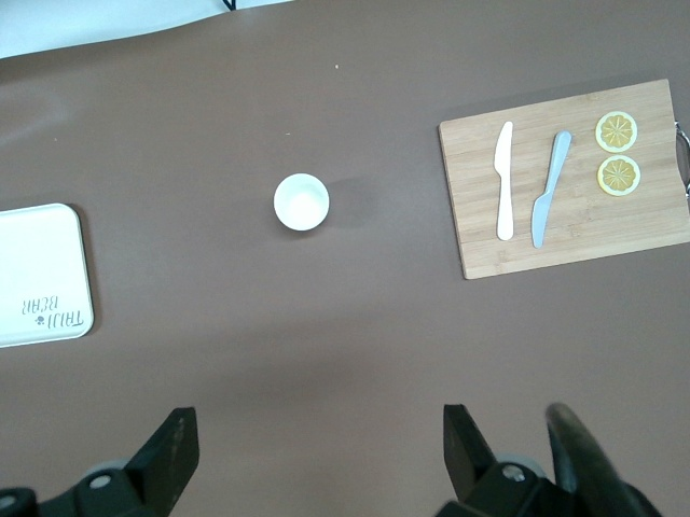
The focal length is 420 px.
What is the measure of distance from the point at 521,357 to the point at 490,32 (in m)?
0.491

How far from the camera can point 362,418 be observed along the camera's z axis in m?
0.648

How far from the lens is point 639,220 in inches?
23.73

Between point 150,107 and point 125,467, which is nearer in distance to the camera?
point 125,467

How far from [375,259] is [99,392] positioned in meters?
0.502

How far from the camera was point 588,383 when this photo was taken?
2.043 ft

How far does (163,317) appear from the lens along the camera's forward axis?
0.669 metres

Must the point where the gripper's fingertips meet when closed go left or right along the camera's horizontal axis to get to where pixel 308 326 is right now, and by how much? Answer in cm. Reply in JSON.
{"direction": "left", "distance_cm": 4.9}

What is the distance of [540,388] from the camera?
2.060 feet

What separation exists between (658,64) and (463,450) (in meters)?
0.727

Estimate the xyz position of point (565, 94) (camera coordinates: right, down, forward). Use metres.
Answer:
(0.324, -0.247, 0.616)

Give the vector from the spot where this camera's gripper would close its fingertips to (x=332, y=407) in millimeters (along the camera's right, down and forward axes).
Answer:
(-13, 171, 488)

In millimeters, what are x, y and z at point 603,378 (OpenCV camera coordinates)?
(384, 178, 621)

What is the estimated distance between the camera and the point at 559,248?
610 mm

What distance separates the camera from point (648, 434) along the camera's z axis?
2.028 ft

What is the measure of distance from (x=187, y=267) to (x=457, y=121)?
0.474m

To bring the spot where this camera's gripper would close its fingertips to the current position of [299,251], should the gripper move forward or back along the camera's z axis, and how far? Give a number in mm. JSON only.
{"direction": "forward", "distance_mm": 486}

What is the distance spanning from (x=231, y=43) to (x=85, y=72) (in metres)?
0.245

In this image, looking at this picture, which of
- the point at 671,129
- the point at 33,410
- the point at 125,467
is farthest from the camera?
the point at 33,410

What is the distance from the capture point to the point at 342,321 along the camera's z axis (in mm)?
648

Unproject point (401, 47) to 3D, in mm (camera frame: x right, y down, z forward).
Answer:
(82, -323, 631)

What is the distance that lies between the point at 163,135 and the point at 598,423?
809 mm

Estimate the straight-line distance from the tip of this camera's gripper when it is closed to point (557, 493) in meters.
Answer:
0.088

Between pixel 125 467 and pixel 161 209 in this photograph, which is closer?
pixel 125 467

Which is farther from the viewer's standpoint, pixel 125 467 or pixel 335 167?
pixel 335 167

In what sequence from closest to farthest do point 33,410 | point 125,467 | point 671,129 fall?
point 125,467, point 671,129, point 33,410

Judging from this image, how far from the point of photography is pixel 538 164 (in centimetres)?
60.7
